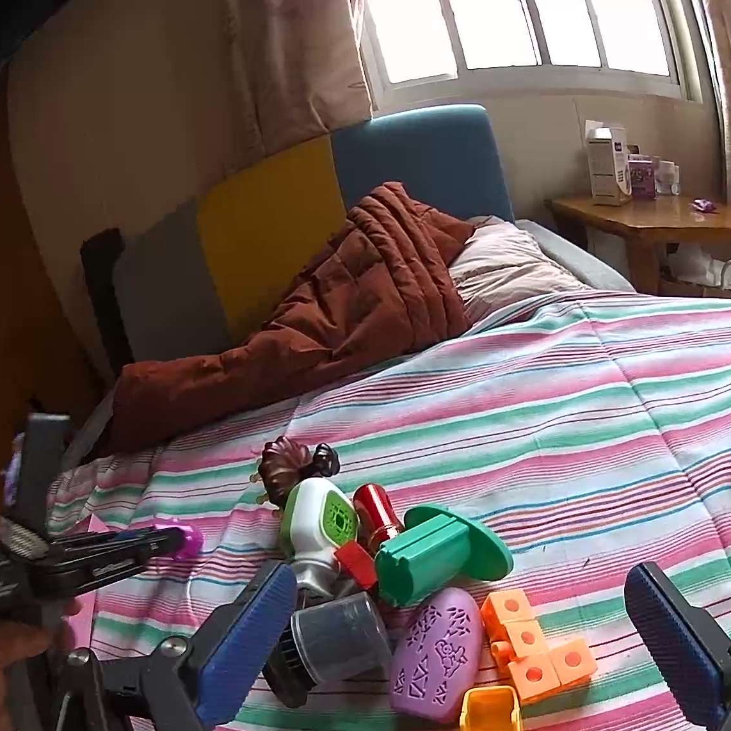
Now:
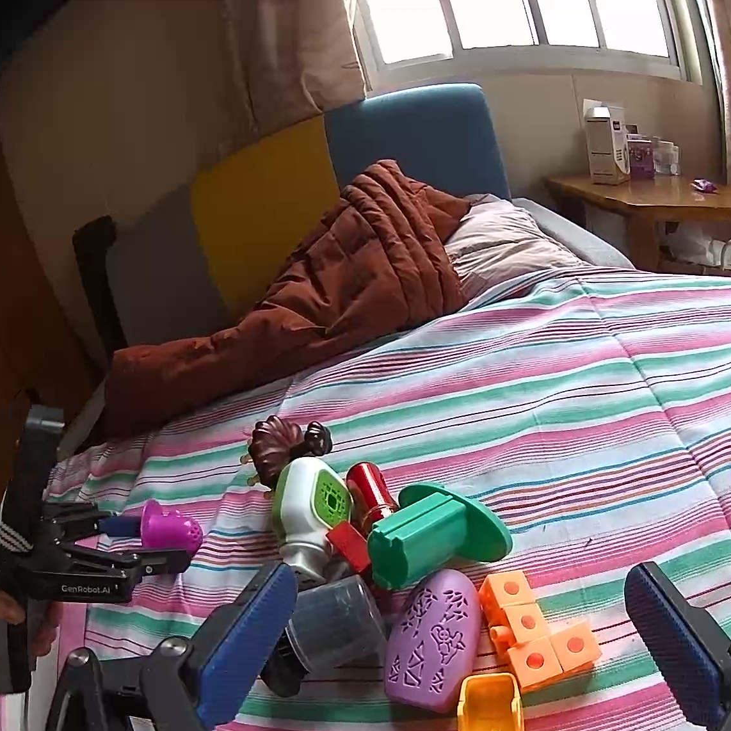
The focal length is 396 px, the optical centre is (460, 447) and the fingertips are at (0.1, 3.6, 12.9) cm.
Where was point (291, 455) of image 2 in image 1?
[300, 475]
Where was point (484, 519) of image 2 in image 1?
[487, 540]
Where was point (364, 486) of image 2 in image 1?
[371, 507]
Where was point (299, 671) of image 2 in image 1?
[307, 683]
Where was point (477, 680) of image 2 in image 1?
[479, 692]
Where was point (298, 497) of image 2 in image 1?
[307, 517]
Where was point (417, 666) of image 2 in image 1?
[421, 679]
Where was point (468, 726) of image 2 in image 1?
out of view
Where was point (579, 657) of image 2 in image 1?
[576, 670]
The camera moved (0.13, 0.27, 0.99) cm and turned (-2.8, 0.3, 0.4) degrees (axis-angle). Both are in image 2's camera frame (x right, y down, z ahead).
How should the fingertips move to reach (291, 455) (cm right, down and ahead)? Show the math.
In image 1: (300, 475)
Lens distortion: small
Without the rotation = (300, 475) rotated by (2.8, -0.3, -0.4) degrees = (298, 457)
Parallax in x = 298 - 291 = 7 px, too small to triangulate
Depth by eye ≈ 26.0 cm
Right of the camera ≈ -11.8 cm
Down from the camera ≈ 0.5 cm
Offset = (right, down, depth) - fingertips = (-11.8, 0.5, 26.0) - (0.1, 3.6, 12.9) = (-11.9, -3.1, 13.1) cm
Between the fingers? no
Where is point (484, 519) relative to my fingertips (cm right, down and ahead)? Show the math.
In image 1: (487, 540)
Lens distortion: small
Without the rotation = (487, 540) rotated by (2.8, -0.3, -0.4) degrees = (485, 520)
Parallax in x = 485 - 484 = 1 px, too small to triangulate
Depth by eye ≈ 20.6 cm
Right of the camera = (x - centre x) × depth / focal length = (484 - 460) × 20.6 / 396 = 1.2 cm
Down from the camera = (y - centre y) × depth / focal length = (519 - 447) × 20.6 / 396 = 3.7 cm
Offset = (right, down, depth) - fingertips = (1.2, 3.7, 20.6) - (0.1, 3.6, 12.9) = (1.1, 0.1, 7.7) cm
Between the fingers? no
